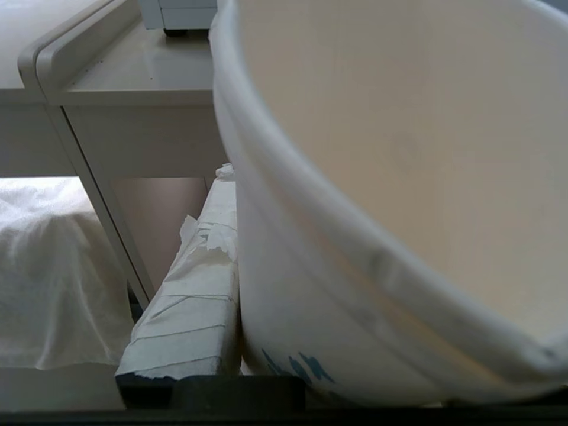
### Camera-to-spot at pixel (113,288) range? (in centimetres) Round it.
67 centimeters.

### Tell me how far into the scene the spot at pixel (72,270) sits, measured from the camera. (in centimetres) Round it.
65 centimeters.

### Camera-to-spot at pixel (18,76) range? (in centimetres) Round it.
37 centimeters.

